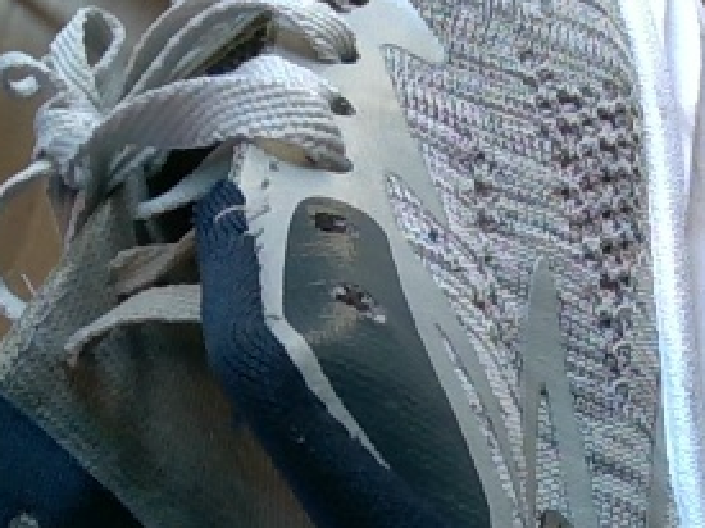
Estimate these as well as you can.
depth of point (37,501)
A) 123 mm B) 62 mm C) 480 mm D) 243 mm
A
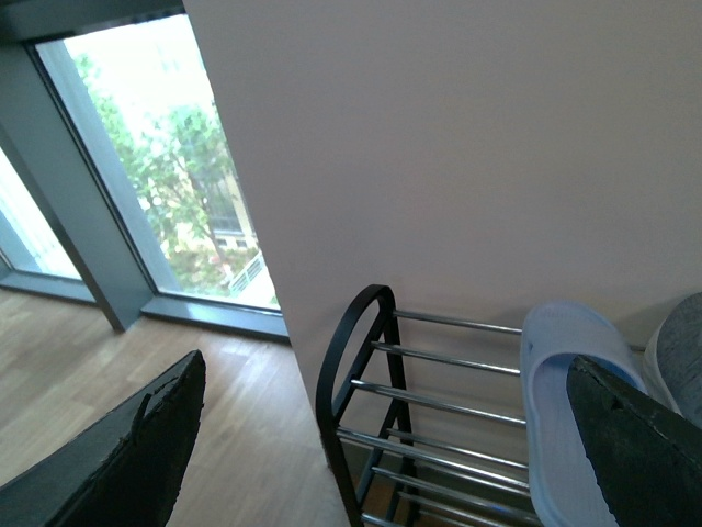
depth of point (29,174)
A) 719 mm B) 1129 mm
B
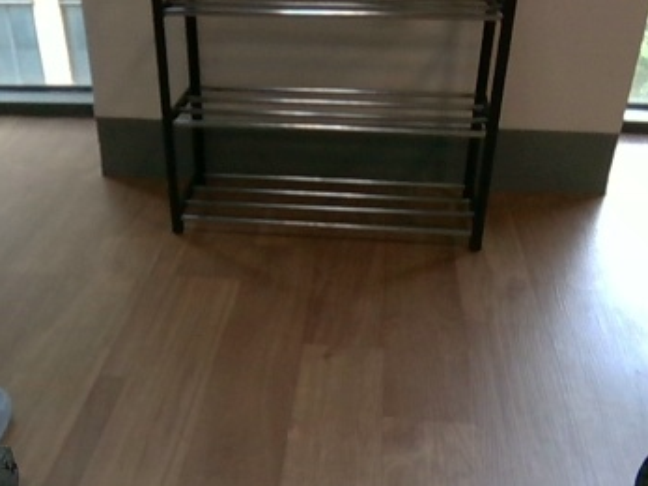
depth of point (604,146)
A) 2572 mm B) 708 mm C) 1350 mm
C
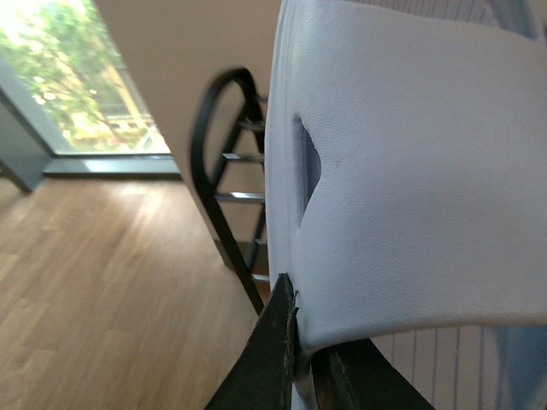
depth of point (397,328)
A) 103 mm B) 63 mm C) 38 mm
B
